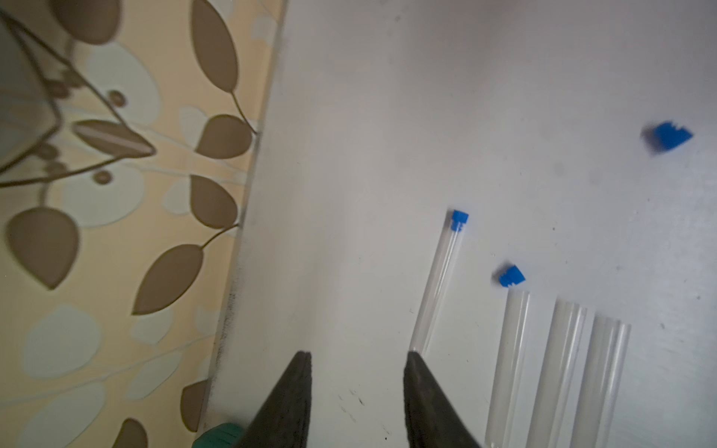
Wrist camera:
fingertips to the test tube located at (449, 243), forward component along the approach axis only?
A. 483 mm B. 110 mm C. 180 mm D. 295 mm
C
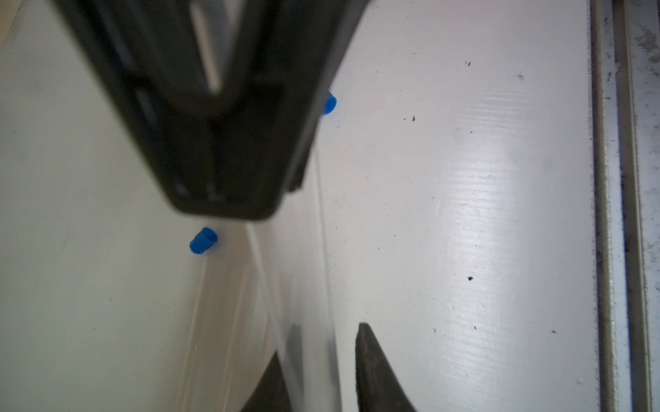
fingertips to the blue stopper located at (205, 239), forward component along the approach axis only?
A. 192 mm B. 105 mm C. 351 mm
B
